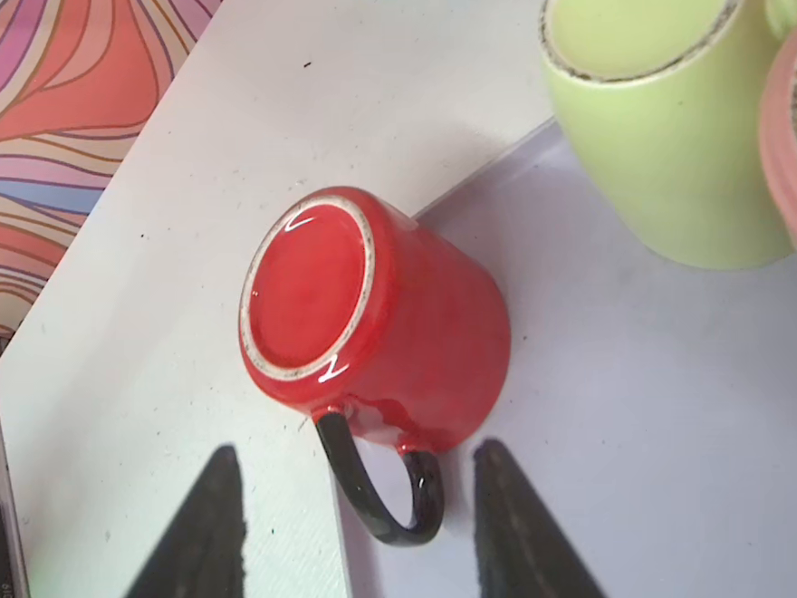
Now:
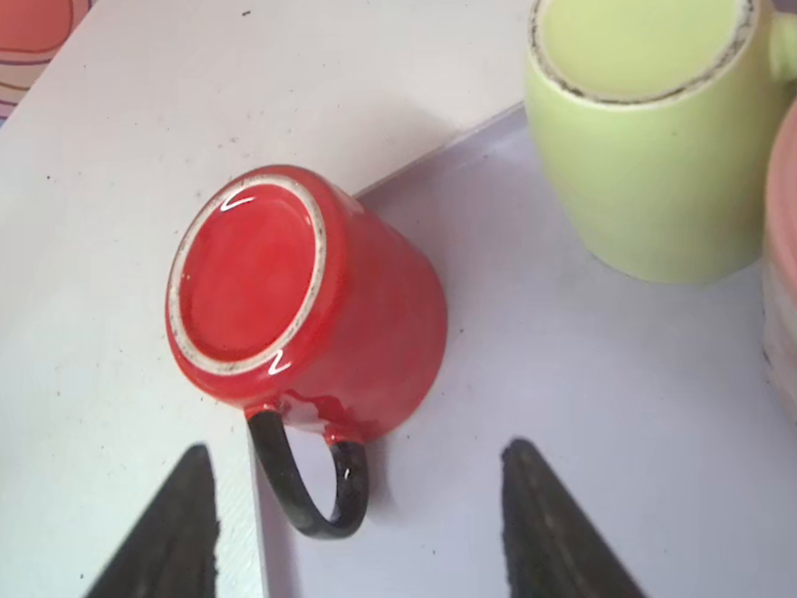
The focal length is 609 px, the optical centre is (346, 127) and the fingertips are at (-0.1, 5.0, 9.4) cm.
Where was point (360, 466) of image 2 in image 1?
[433, 475]
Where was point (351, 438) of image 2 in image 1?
[422, 448]
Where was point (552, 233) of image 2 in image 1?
[606, 233]
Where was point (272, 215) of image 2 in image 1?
[327, 232]
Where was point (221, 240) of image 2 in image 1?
[284, 259]
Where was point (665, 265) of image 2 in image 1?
[716, 248]
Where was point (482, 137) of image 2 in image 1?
[529, 147]
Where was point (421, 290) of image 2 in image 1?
[478, 298]
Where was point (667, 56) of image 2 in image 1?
[666, 31]
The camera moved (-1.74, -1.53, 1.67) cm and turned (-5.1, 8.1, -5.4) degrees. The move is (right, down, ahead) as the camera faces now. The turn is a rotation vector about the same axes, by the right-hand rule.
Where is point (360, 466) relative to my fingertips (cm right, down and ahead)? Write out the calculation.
Same point in image 1: (433, 475)
Lens distortion: small
With the camera's turn undone = (433, 475) rotated by (5.1, -8.1, 5.4) degrees = (316, 407)
Disparity in y = 407 - 466 = -59 px
Pixels from centre = 407 - 127 = 280 px
Depth = (focal length * move down - pixels from centre * move ahead) / disparity = (609 * (-1.53) - 280 * 1.67) / (-59) = (-931.77 - 467.6) / (-59) = -1399.37 / (-59) = 23.7 cm
Right of the camera: about 0.5 cm
Down from the camera: about 12.4 cm
From the fingertips = (right, down, depth) - fingertips = (0.5, 12.4, 23.7) - (-0.1, 5.0, 9.4) = (0.6, 7.4, 14.3) cm
Between the fingers? no
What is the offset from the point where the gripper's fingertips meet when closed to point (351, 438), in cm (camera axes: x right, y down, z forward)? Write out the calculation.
Same point in image 1: (422, 448)
Lens distortion: small
With the camera's turn undone = (422, 448) rotated by (5.1, -8.1, 5.4) degrees = (308, 382)
Disparity in y = 382 - 438 = -56 px
Pixels from centre = 382 - 127 = 255 px
Depth = (focal length * move down - pixels from centre * move ahead) / disparity = (609 * (-1.53) - 255 * 1.67) / (-56) = (-931.77 - 425.85) / (-56) = -1357.62 / (-56) = 24.2 cm
Right of the camera: about 0.2 cm
Down from the camera: about 11.7 cm
From the fingertips = (right, down, depth) - fingertips = (0.2, 11.7, 24.2) - (-0.1, 5.0, 9.4) = (0.3, 6.7, 14.8) cm
Between the fingers? no
